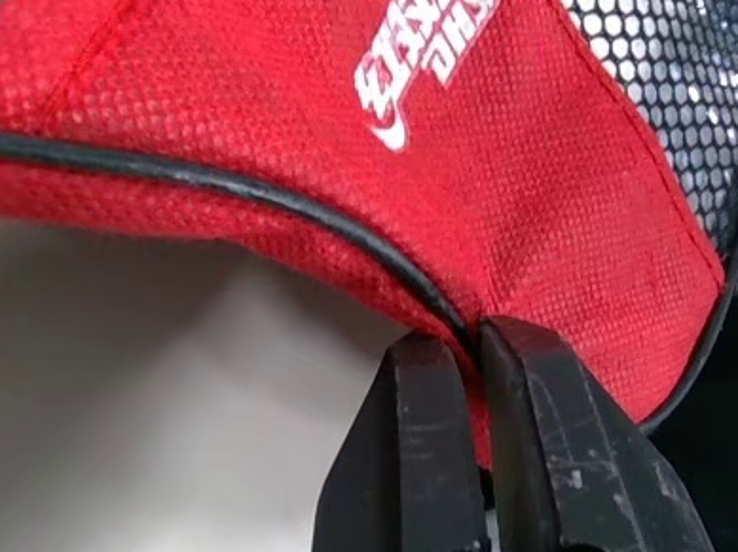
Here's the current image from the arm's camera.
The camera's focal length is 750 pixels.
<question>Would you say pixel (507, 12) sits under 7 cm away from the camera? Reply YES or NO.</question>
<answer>NO</answer>
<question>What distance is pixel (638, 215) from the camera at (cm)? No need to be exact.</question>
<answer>about 14 cm</answer>
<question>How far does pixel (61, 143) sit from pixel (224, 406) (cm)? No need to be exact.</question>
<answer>about 8 cm</answer>
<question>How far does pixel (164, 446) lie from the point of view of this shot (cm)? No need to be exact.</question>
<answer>about 14 cm</answer>
